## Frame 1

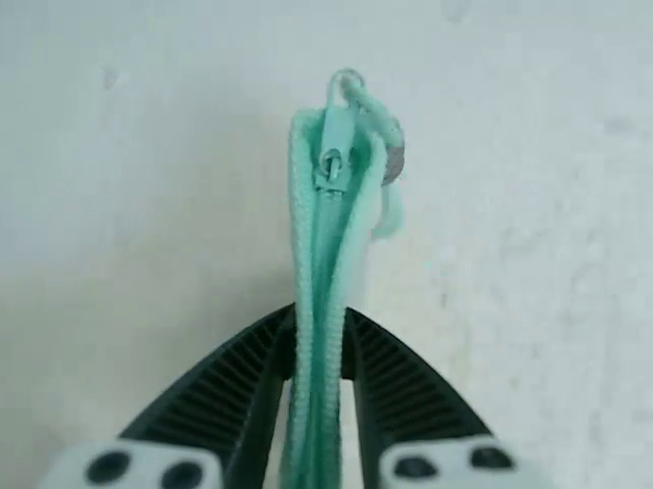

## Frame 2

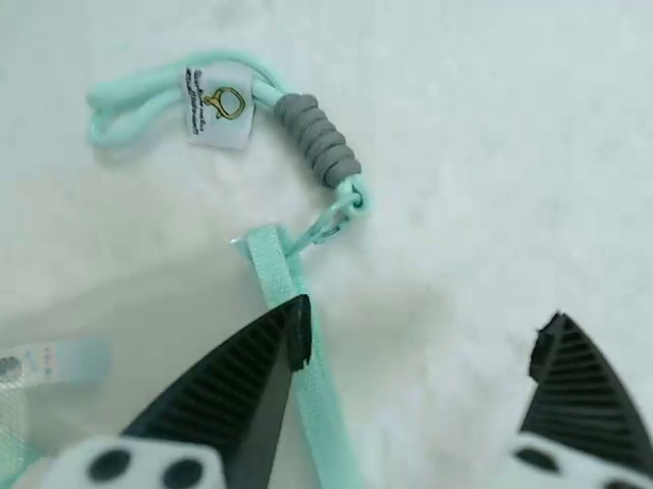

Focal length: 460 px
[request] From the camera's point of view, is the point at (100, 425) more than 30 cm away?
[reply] no
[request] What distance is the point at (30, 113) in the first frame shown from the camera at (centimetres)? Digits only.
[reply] 39.1
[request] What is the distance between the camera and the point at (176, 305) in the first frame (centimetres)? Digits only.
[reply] 33.8
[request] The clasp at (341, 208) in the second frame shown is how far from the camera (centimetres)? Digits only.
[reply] 17.0
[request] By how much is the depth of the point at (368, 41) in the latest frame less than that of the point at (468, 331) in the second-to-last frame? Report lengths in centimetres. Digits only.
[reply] 11.9
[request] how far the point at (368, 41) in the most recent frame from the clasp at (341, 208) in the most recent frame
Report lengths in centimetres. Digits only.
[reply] 7.0
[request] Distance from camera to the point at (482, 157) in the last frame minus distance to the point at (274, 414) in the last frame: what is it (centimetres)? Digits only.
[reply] 6.2
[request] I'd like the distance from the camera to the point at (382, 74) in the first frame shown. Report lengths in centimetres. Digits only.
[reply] 34.2
